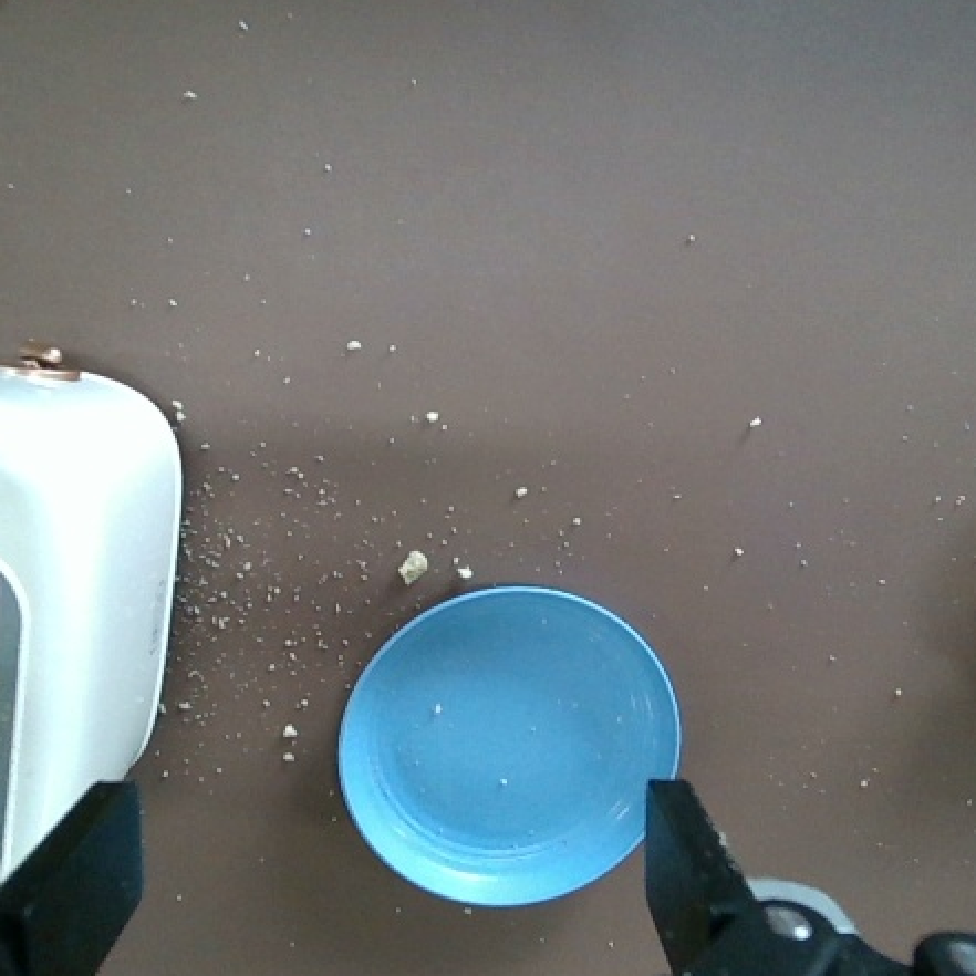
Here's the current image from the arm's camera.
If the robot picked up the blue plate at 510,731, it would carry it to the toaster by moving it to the left in the frame.
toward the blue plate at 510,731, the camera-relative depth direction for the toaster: farther
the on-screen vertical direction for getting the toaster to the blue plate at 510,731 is down
